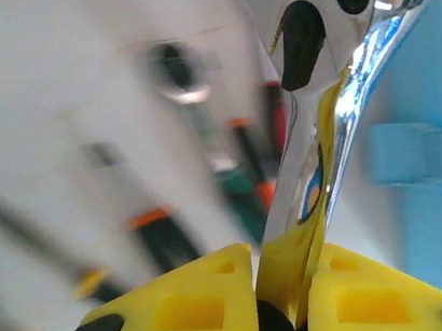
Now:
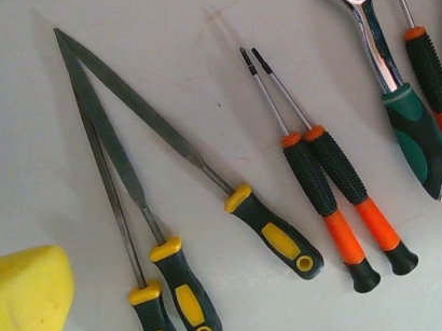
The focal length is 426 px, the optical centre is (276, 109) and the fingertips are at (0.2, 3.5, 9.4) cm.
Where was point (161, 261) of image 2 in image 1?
out of view
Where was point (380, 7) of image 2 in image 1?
[212, 103]
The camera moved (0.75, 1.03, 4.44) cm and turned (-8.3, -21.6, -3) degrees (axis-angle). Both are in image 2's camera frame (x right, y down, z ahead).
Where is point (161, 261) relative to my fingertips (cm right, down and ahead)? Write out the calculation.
Same point in image 1: out of view, so can't triangulate
Depth ≈ 20.9 cm
Right of the camera = (x - centre x) * depth / focal length = (161 - 276) * 20.9 / 426 = -5.6 cm
Down from the camera = (y - centre y) * depth / focal length = (261 - 109) * 20.9 / 426 = 7.5 cm
From the fingertips = (right, down, depth) - fingertips = (-5.6, 7.5, 20.9) - (0.2, 3.5, 9.4) = (-5.8, 4.0, 11.5) cm
Between the fingers? no
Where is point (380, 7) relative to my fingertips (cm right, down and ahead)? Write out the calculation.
Same point in image 1: (212, 103)
Lens distortion: small
Corrected for the turn = (212, 103) rotated by (8.3, 21.6, 3) degrees = (377, 40)
Shift in y = 40 - 7 = 33 px
Pixels from centre = 40 - 109 = -69 px
Depth = (focal length * move down - pixels from centre * move ahead) / shift = (426 * 1.03 - (-69) * 4.44) / 33 = (438.78 - (-306.36)) / 33 = 745.14 / 33 = 22.6 cm
Right of the camera = (x - centre x) * depth / focal length = (380 - 276) * 22.6 / 426 = 5.5 cm
Down from the camera = (y - centre y) * depth / focal length = (7 - 109) * 22.6 / 426 = -5.4 cm
From the fingertips = (right, down, depth) - fingertips = (5.5, -5.4, 22.6) - (0.2, 3.5, 9.4) = (5.3, -8.9, 13.2) cm
Between the fingers? no
